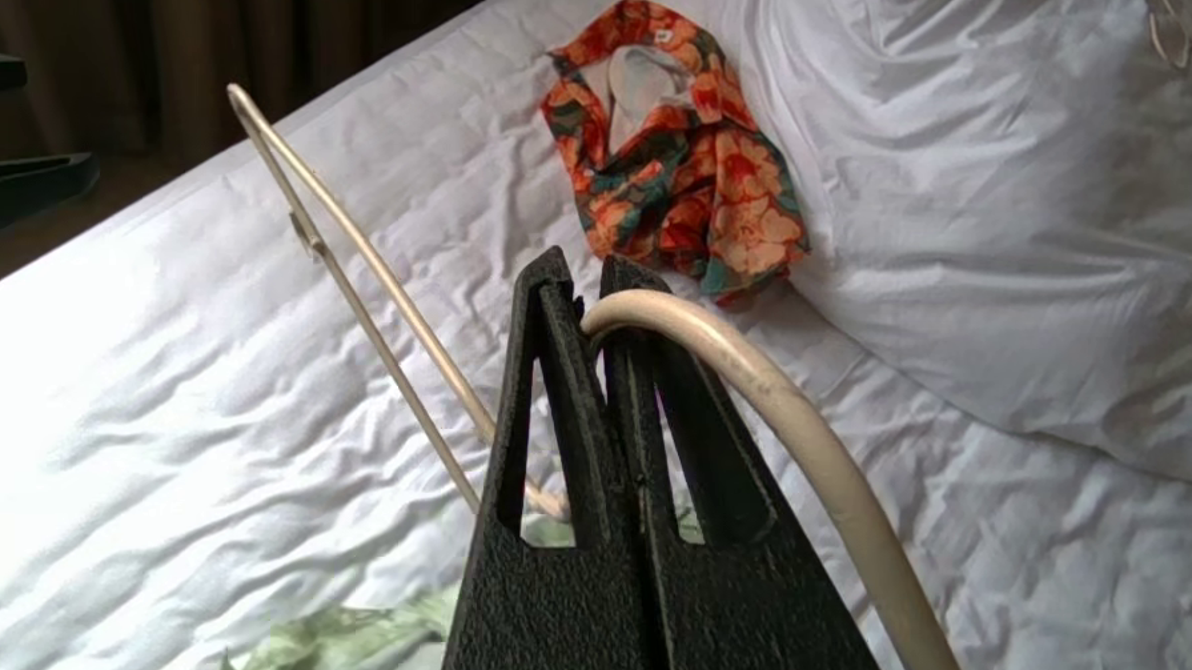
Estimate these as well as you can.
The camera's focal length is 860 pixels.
<question>What distance is the orange floral garment from the camera at, in cm? Format: JSON</question>
<answer>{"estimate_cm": 92.9}</answer>
<question>how wide the orange floral garment is, in cm? Format: JSON</question>
<answer>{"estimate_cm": 22.4}</answer>
<question>What depth would a depth sensor at the camera report for the white duvet at (x=120, y=473), in cm? Format: JSON</question>
<answer>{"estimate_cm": 75.0}</answer>
<question>How far is the orange floral garment at (x=682, y=196) from the white duvet at (x=120, y=473), in cm? Format: JSON</question>
<answer>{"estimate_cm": 61.5}</answer>
